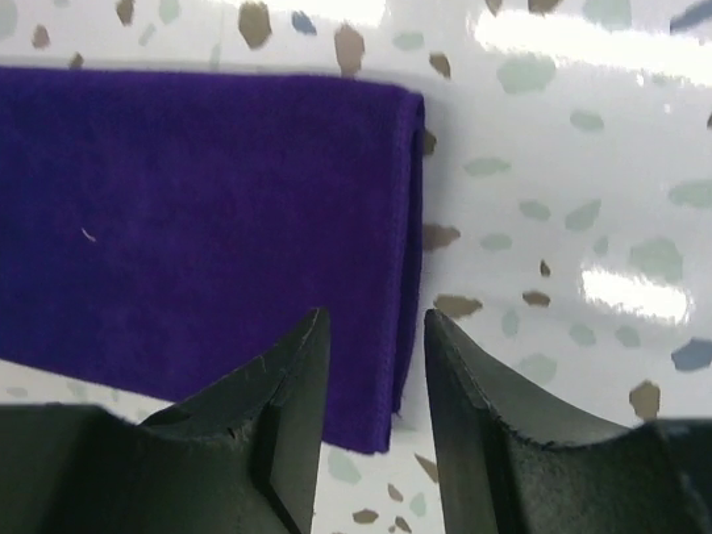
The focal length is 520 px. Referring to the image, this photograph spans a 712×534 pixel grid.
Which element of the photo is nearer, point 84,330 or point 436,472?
point 436,472

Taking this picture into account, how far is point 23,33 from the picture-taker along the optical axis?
23.9 cm

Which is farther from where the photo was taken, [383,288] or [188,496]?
[383,288]

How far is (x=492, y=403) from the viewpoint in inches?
3.15

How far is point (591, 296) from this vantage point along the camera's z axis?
19.2 cm

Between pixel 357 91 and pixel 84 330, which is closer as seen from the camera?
pixel 357 91

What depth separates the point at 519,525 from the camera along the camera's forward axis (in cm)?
6.0

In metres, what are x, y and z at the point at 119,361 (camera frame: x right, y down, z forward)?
(-0.119, 0.047, 0.266)

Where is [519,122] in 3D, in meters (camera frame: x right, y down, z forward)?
(0.059, -0.052, 0.182)

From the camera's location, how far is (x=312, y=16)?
19.5 cm

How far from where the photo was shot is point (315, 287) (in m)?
0.218

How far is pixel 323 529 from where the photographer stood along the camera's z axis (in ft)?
0.880

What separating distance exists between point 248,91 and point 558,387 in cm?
17.2

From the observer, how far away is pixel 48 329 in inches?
10.92

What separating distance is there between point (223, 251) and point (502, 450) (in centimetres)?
18.7

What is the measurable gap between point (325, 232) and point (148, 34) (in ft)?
0.371

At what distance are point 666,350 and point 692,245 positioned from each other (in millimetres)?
41

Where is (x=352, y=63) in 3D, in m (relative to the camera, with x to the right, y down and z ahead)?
(-0.001, -0.077, 0.196)

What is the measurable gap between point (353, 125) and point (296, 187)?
0.116 feet

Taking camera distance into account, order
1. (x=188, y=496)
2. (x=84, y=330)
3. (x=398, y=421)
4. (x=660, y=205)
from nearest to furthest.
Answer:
1. (x=188, y=496)
2. (x=660, y=205)
3. (x=398, y=421)
4. (x=84, y=330)

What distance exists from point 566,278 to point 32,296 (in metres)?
0.262

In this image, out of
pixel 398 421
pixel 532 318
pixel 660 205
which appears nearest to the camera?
pixel 660 205

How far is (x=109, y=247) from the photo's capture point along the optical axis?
249mm
